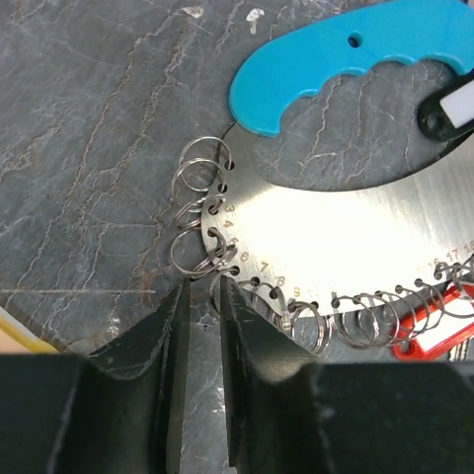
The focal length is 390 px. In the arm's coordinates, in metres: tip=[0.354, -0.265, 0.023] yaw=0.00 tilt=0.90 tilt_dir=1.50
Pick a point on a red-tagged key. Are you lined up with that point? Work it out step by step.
Red-tagged key: at (434, 343)
Where the gripper would land if lowered straight down: (202, 283)
Error right in the picture ≈ 0.103 m
Error up in the picture ≈ -0.029 m
Picture right, in the arm's axes = (cos(yaw), sin(yaw)) = (cos(0.00), sin(0.00)) = (1.000, 0.000)
Picture up, in the arm's axes = (-sin(yaw), cos(yaw)) = (0.000, 1.000)
Move = error right × picture right + error up × picture up = 0.103 × (1.000, 0.000) + (-0.029) × (0.000, 1.000) = (0.103, -0.029) m
New position = tip + move = (0.354, -0.265) + (0.103, -0.029) = (0.457, -0.294) m
Distance to move = √(0.103² + (-0.029)²) = 0.107 m
Lined up (within 0.02 m)? 0.107 ≥ 0.02, so no
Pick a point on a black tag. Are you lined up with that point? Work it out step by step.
Black tag: at (436, 127)
Where the gripper would land if lowered straight down: (202, 283)
Error right in the picture ≈ 0.104 m
Error up in the picture ≈ 0.066 m
Picture right, in the arm's axes = (cos(yaw), sin(yaw)) = (cos(0.00), sin(0.00)) = (1.000, 0.000)
Picture up, in the arm's axes = (-sin(yaw), cos(yaw)) = (0.000, 1.000)
Move = error right × picture right + error up × picture up = 0.104 × (1.000, 0.000) + 0.066 × (0.000, 1.000) = (0.104, 0.066) m
New position = tip + move = (0.354, -0.265) + (0.104, 0.066) = (0.458, -0.199) m
Distance to move = √(0.104² + 0.066²) = 0.123 m
Lined up (within 0.02 m)? 0.123 ≥ 0.02, so no
